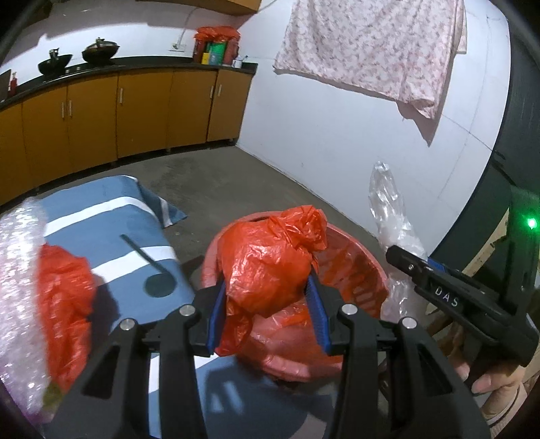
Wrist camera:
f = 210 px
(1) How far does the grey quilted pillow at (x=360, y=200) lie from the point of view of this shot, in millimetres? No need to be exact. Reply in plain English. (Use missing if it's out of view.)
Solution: missing
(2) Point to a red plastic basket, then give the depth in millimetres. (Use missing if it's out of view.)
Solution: (x=365, y=270), 323 mm
